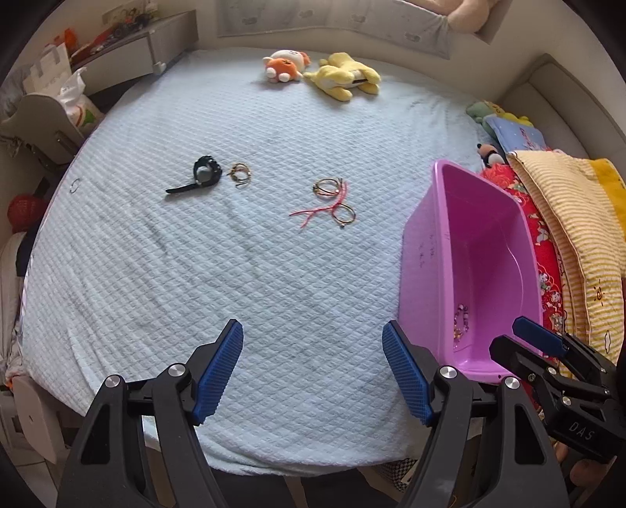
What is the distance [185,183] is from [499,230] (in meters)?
0.715

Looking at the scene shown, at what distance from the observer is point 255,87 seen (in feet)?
2.078

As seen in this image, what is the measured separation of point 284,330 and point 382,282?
0.670 ft

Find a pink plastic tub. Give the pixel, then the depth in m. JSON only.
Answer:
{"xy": [470, 250], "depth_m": 0.509}

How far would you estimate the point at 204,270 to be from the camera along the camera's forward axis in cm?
40.5

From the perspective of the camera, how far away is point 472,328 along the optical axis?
437mm

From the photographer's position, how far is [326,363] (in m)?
0.383

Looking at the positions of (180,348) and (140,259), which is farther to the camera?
(140,259)

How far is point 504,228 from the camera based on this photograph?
0.400 meters

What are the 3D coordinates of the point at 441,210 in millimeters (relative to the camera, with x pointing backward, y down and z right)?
(-303, -73, 182)

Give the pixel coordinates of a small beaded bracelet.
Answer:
(240, 173)

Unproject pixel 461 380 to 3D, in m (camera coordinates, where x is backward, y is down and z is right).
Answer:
(-0.071, 0.046, 0.057)

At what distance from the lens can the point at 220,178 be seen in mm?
486

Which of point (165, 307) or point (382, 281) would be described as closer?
point (165, 307)

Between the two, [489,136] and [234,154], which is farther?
[489,136]

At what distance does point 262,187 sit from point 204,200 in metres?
0.130

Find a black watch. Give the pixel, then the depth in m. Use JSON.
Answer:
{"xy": [202, 178], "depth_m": 0.476}

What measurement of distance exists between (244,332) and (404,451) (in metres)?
0.384

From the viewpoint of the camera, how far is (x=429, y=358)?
0.089 m

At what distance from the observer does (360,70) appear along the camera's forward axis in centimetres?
63.6
